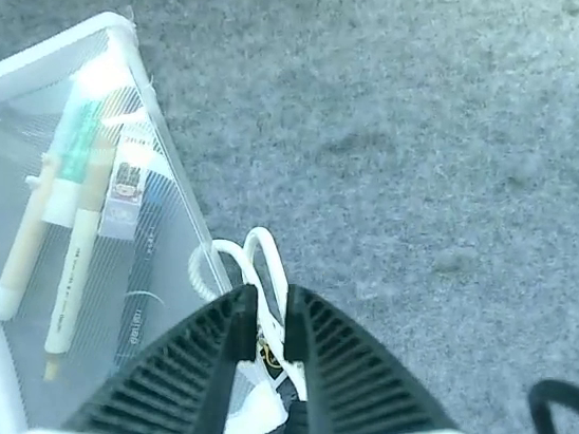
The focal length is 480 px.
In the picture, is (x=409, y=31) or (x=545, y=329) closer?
(x=545, y=329)

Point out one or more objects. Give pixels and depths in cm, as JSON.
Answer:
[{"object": "stationery", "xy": [77, 181], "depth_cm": 24.4}]

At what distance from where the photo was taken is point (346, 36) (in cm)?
25.5

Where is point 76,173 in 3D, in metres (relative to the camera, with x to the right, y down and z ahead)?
(-0.109, -0.022, 0.245)

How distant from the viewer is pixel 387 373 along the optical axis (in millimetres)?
93

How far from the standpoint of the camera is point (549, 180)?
0.231 meters

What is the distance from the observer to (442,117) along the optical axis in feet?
0.793

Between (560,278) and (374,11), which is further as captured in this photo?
(374,11)

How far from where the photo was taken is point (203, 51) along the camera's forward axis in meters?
0.258

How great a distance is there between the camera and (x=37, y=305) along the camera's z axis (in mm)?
233

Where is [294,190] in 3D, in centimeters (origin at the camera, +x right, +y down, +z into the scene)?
(0.2, -1.3, 23.8)

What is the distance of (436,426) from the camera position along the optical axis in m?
0.081

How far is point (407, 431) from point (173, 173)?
7.53 inches

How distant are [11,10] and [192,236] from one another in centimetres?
17.3

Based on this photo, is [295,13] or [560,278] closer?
[560,278]

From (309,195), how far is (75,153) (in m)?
0.123

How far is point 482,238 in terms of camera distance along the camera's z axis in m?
0.226

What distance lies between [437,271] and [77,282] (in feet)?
0.568
